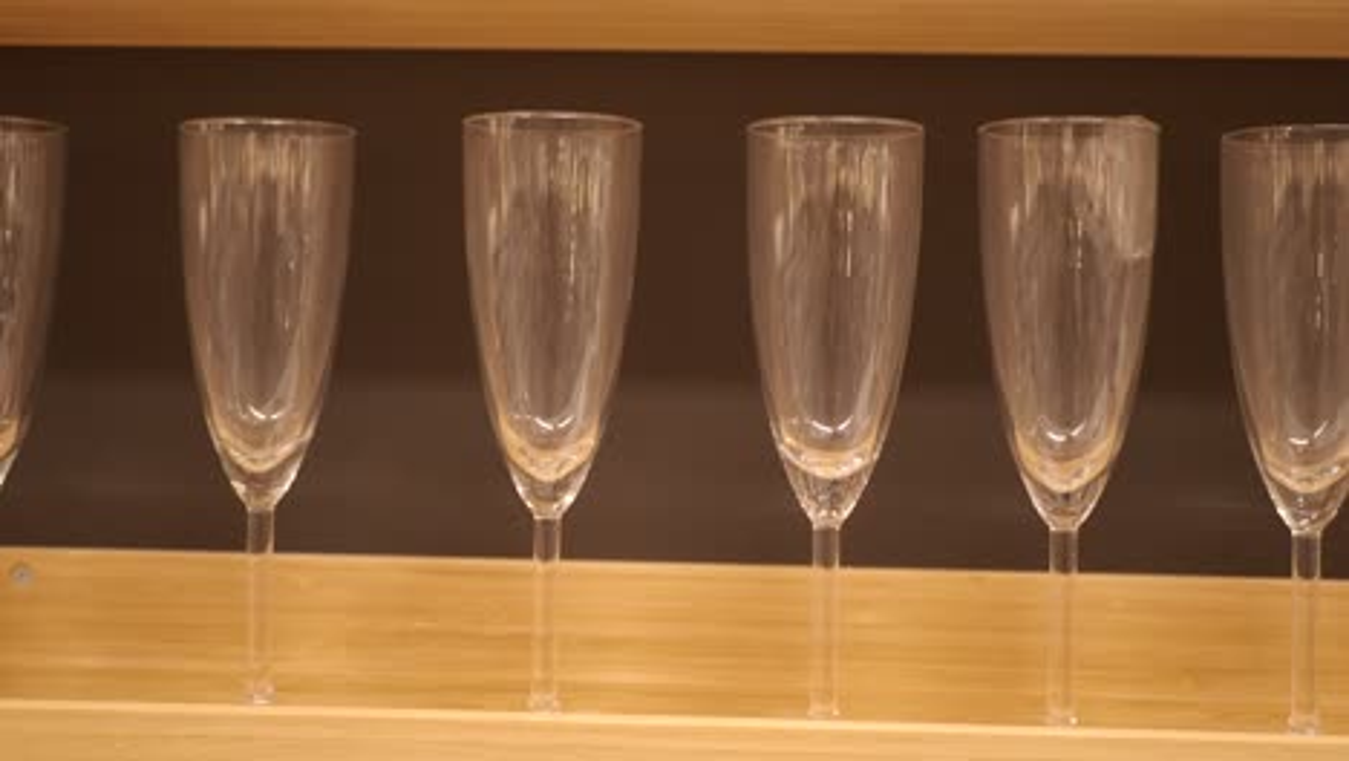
the clear glassware seen at 1067,318 est. width:
0.05 m.
bigger (the glass stem seen at 1304,632 or the clear glassware seen at 1067,318):
The clear glassware.
the glass rim seen at 557,119 span:
0.06 m.
